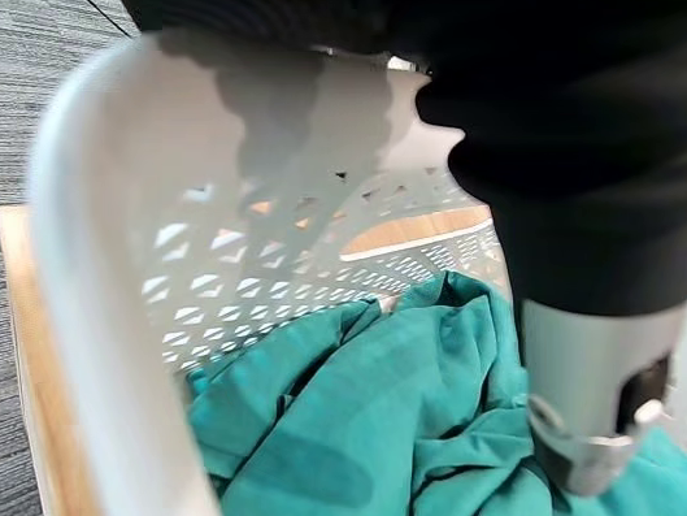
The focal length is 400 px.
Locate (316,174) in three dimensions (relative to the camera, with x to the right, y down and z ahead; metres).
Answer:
(-0.007, -0.021, 0.103)

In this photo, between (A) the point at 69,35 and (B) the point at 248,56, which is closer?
(B) the point at 248,56

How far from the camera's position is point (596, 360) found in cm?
6.4

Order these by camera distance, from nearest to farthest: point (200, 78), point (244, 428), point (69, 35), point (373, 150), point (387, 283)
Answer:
point (200, 78), point (373, 150), point (244, 428), point (387, 283), point (69, 35)

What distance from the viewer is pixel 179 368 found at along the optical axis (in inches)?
5.91

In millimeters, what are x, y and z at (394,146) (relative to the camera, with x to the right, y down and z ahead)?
(14, -31, 114)

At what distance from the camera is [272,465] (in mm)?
130

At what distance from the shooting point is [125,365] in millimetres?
51

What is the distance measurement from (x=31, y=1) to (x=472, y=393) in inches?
40.19

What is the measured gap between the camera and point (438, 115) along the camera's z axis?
0.063m

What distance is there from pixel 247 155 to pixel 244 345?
0.101 meters

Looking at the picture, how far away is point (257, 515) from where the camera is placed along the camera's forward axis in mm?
122

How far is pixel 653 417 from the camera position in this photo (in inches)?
2.78

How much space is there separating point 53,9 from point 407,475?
1019mm

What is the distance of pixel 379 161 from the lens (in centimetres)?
11.6

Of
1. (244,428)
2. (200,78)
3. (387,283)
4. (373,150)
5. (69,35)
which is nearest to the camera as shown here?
(200,78)

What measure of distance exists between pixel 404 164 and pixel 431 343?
97 millimetres

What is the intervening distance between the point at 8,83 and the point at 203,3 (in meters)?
0.839

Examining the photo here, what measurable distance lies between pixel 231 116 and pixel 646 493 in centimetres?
20.7

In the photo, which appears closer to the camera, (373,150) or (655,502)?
(373,150)

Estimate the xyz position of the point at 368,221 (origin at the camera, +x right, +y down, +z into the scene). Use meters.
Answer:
(0.009, -0.013, 0.144)

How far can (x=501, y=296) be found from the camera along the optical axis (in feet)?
0.746

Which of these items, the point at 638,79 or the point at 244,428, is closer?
the point at 638,79
